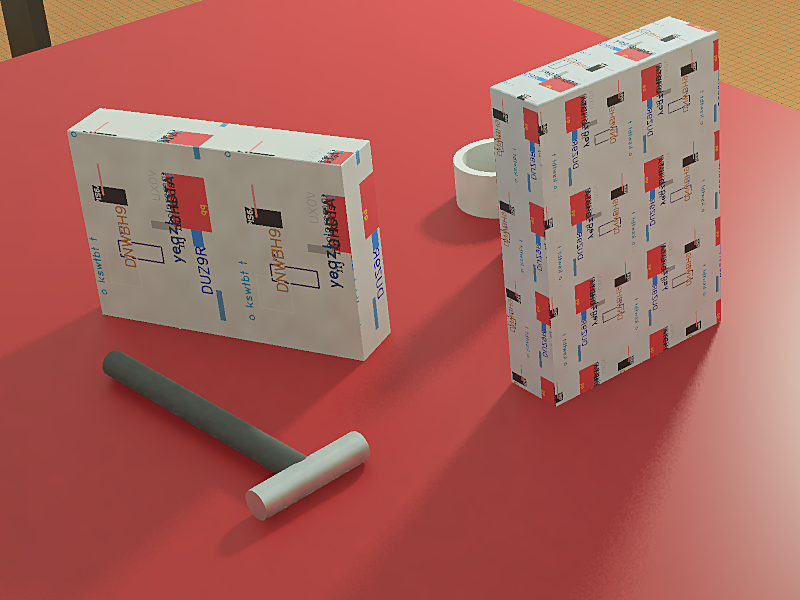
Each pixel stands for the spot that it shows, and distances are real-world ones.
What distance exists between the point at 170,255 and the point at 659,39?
497 mm

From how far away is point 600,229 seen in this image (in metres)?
1.533

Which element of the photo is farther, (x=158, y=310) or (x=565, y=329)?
(x=158, y=310)

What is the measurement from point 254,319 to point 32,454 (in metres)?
0.246

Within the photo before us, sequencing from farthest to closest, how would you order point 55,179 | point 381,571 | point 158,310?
point 55,179 → point 158,310 → point 381,571

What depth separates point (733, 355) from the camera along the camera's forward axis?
63.87 inches

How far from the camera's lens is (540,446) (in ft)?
5.006

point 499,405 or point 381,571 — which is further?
point 499,405

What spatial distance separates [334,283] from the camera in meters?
1.643

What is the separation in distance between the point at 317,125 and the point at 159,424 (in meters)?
0.633

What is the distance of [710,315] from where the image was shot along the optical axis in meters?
1.662

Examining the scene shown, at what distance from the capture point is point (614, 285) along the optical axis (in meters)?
1.568

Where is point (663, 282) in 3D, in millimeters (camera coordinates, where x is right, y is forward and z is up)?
(229, 1606, 15)

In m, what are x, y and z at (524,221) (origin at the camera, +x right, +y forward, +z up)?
(0.102, 1.512, 0.064)

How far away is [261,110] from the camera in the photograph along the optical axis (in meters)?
2.205

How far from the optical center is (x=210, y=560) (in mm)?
1430

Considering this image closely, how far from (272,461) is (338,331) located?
0.640 ft
